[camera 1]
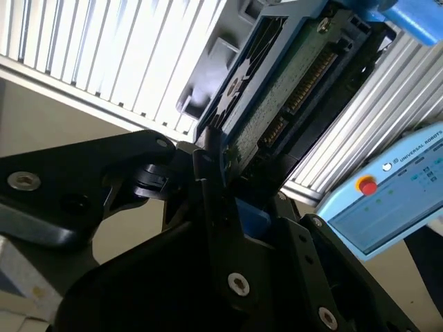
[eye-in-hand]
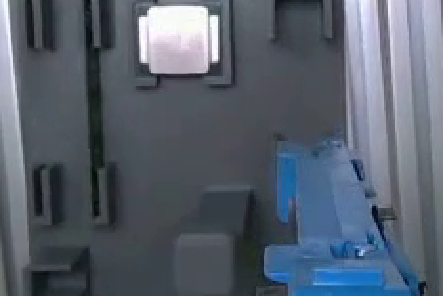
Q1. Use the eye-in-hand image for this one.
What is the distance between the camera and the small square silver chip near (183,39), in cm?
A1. 46 centimeters.

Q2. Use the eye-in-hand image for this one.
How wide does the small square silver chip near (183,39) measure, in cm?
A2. 4 centimeters.

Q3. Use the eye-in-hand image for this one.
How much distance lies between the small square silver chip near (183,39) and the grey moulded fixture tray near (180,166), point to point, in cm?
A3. 8 centimeters.

